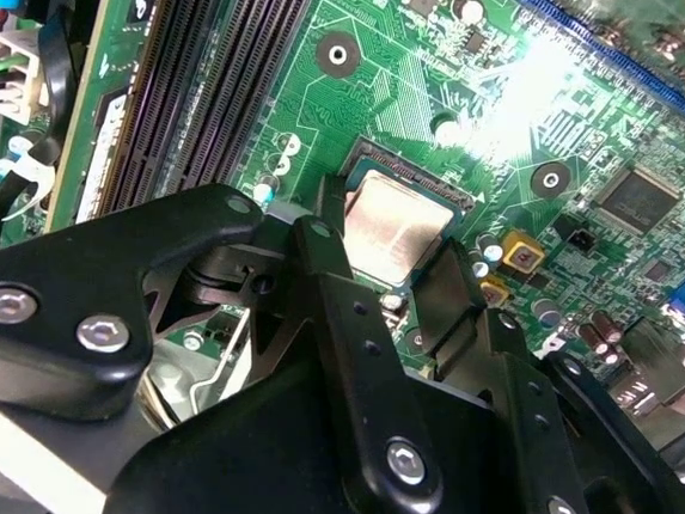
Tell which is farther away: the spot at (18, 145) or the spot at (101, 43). the spot at (18, 145)
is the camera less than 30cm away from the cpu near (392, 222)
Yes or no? yes
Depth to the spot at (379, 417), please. 6.8cm
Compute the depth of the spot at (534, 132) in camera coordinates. 14.0cm
